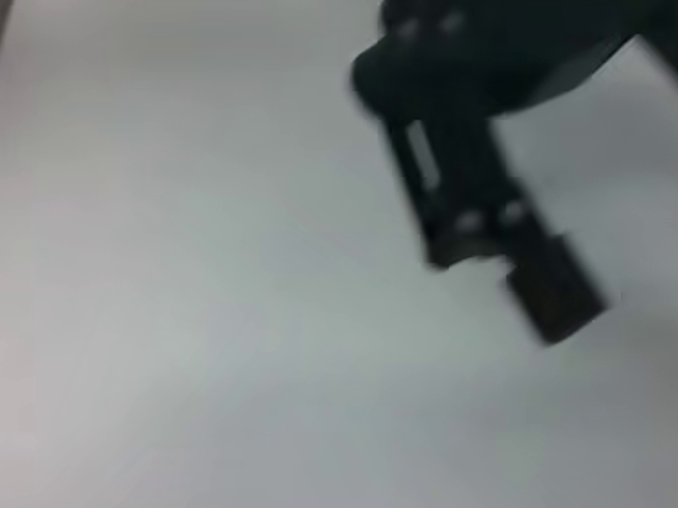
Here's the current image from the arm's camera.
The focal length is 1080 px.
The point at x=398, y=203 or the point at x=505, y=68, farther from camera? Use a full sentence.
Looking at the point at x=398, y=203 and the point at x=505, y=68, the one further back is the point at x=398, y=203.
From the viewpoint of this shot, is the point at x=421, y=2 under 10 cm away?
no
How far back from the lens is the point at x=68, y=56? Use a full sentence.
The point at x=68, y=56 has a depth from the camera of 45.6 cm.
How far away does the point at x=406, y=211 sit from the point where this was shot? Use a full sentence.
From the viewpoint of this photo, the point at x=406, y=211 is 38.1 cm away.
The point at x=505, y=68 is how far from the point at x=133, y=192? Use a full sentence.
The actual distance between the point at x=133, y=192 and the point at x=505, y=68 is close to 21.7 cm.
